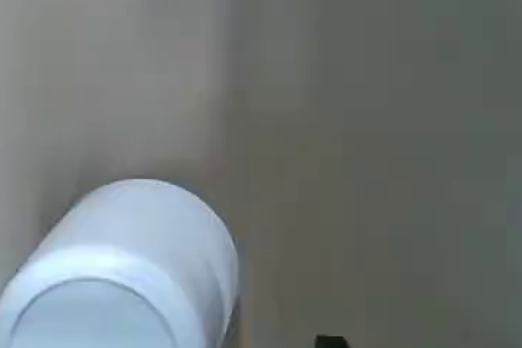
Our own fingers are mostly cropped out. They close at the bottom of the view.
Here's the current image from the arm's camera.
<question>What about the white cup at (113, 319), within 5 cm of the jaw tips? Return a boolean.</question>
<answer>True</answer>
